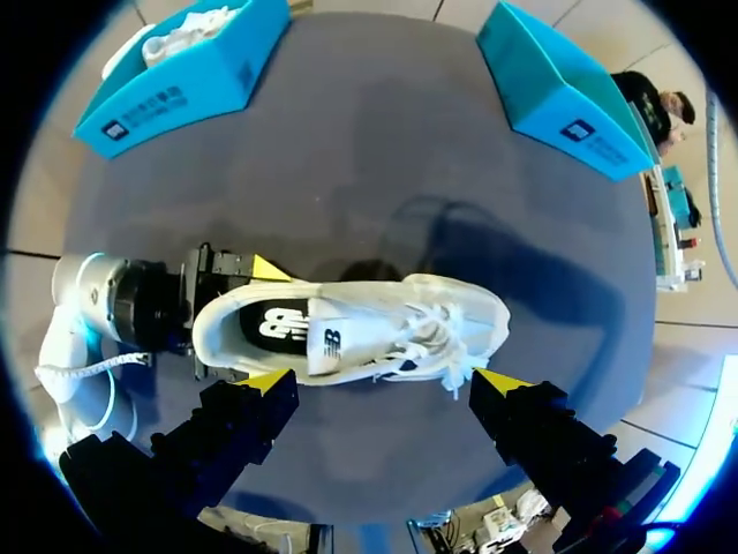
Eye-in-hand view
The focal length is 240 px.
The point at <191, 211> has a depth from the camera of 22.6 cm.
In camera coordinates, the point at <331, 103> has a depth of 25.5 cm.
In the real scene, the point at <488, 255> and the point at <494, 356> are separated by 12.9 cm, point to point.
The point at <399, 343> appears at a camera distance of 18.5 cm.
